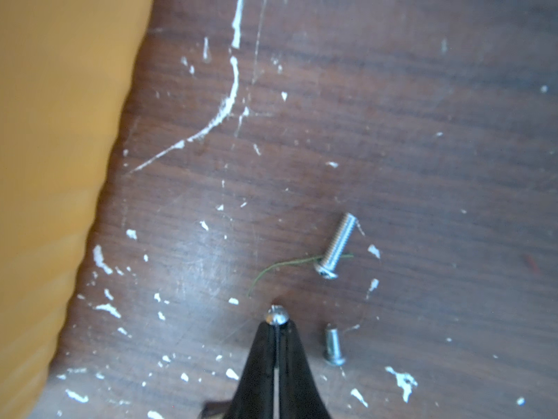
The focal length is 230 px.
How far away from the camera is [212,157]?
0.086m

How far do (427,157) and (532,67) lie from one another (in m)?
0.039

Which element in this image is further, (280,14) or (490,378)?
(490,378)

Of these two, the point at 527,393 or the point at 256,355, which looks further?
the point at 527,393

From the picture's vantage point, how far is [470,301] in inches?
3.74

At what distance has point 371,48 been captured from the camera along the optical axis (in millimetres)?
77

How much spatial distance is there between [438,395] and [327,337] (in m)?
0.055

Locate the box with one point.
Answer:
(9, 181)

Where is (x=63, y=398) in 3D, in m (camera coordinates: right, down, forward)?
(-0.107, 0.087, 0.114)

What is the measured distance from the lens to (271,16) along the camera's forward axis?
0.076 m

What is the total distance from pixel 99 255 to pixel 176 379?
0.064m

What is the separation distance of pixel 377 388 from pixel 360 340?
0.078 ft

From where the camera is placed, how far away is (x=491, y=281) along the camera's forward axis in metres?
0.093

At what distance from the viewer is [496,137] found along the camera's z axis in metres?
0.082

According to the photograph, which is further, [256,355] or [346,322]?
[346,322]

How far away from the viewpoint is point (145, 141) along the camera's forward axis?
8.6cm

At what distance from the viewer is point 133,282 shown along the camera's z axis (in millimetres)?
99

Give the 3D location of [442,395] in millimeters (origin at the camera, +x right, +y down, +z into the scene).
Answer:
(70, 74, 105)
